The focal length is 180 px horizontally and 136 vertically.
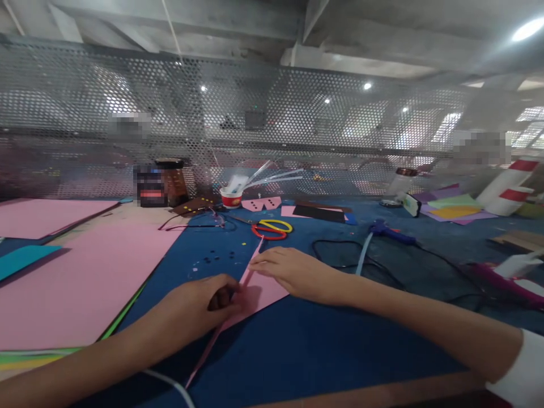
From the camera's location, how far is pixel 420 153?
61.4cm

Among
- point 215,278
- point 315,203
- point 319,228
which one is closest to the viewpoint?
point 215,278

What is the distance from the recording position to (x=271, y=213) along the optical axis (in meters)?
0.57

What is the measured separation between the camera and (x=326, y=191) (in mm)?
799

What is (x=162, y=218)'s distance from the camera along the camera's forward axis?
20.17 inches

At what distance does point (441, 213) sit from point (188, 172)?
919mm

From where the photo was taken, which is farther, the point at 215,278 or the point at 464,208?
the point at 464,208

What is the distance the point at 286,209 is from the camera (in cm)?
59.7

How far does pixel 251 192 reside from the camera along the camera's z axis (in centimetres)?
74.6

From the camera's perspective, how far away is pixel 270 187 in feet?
2.55

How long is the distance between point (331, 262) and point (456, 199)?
79.9 cm

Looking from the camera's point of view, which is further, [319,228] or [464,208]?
[464,208]

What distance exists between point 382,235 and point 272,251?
13.41 inches

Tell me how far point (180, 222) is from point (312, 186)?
1.965 feet

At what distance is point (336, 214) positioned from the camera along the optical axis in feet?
1.92

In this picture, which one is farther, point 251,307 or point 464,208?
point 464,208

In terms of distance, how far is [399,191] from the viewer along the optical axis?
2.311 feet

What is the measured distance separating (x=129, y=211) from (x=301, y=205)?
545 millimetres

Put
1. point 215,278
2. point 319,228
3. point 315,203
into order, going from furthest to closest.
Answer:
point 315,203
point 319,228
point 215,278

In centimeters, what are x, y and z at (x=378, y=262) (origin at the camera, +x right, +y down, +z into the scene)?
(22.8, 16.4, 37.2)

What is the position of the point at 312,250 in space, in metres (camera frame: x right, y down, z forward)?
(0.092, 0.140, 0.403)

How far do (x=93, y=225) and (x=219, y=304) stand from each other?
0.45 meters

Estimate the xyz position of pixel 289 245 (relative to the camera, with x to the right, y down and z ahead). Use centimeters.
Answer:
(4.2, 12.8, 41.3)
